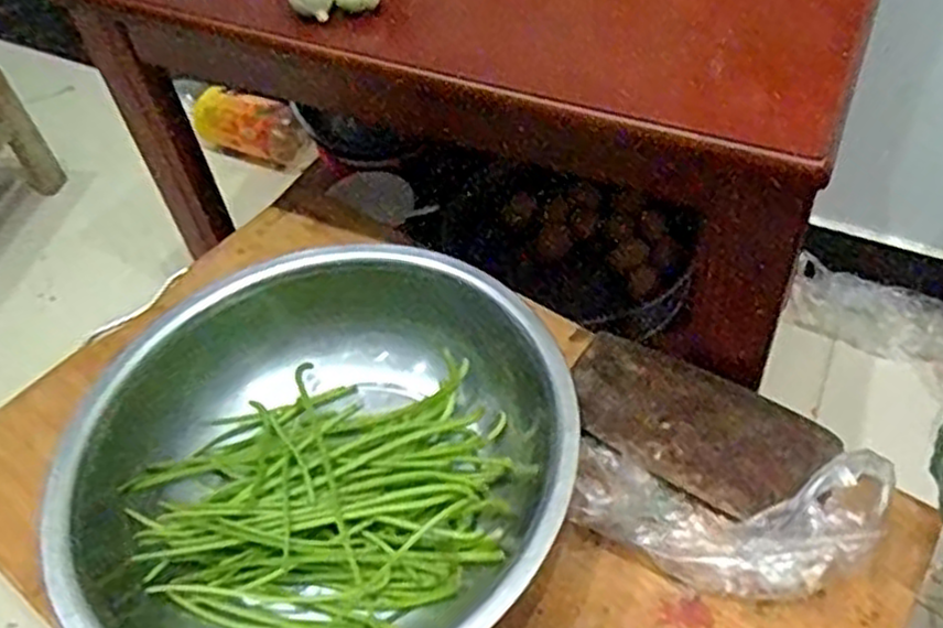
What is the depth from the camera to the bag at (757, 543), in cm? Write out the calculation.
Opposite edges: (569, 513), (882, 527)
True size parallel to the image plane ≈ 21.5 cm
Size in pixels = √((882 − 569)² + (527 − 513)²) = 313 px
Focal length ≈ 800 px
Distance from the camera = focal length × true size / size in pixels = 800 × 21.5 / 313 = 55.0 cm
